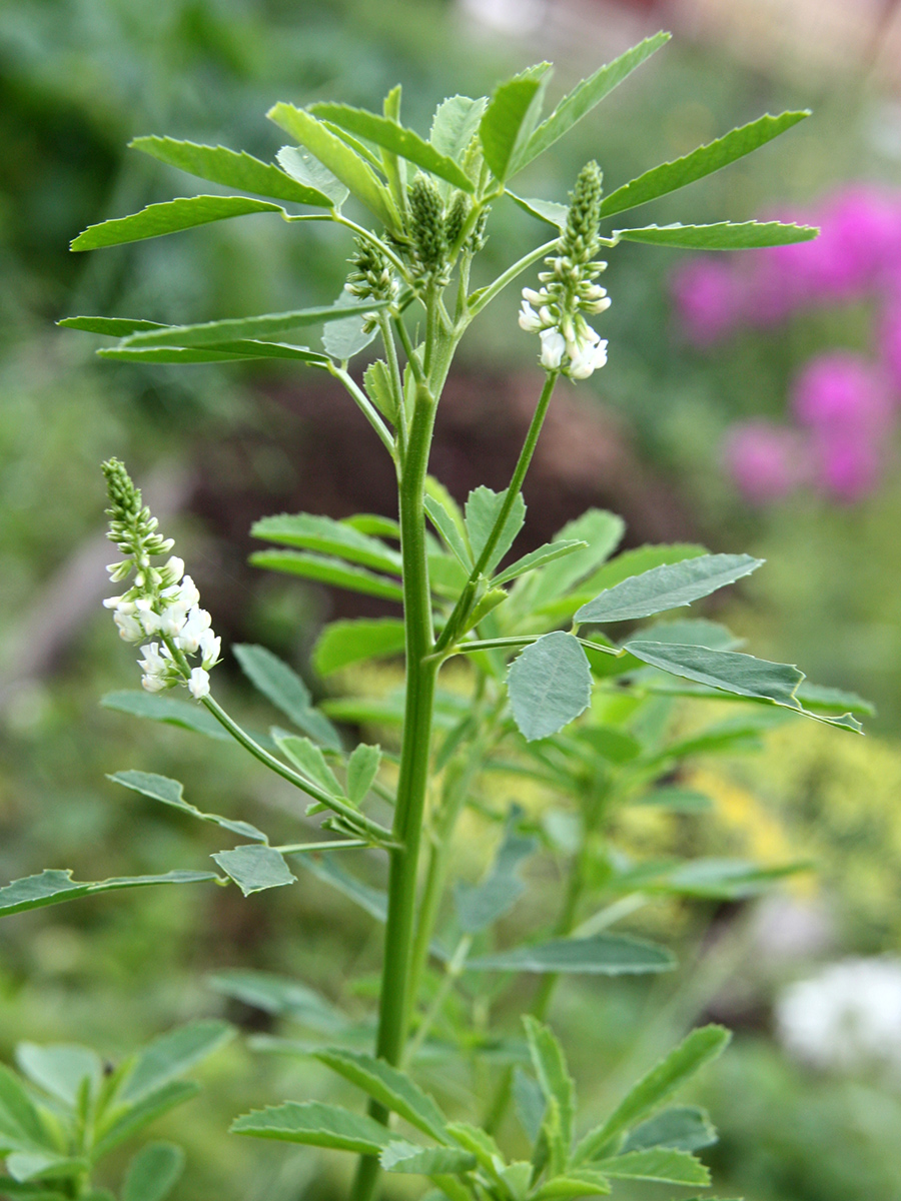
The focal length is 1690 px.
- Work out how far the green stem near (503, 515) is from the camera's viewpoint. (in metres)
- 0.217 metres from the camera.
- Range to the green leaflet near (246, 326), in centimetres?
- The camera is 18.9 centimetres from the green leaflet near (246, 326).
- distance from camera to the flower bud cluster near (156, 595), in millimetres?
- It's roughly 214 millimetres from the lens.
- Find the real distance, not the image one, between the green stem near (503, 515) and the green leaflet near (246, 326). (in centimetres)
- About 4.5 centimetres apart.
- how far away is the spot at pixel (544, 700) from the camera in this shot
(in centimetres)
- Somewhere near 20.4 centimetres.
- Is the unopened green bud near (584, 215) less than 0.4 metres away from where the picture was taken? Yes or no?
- Yes.
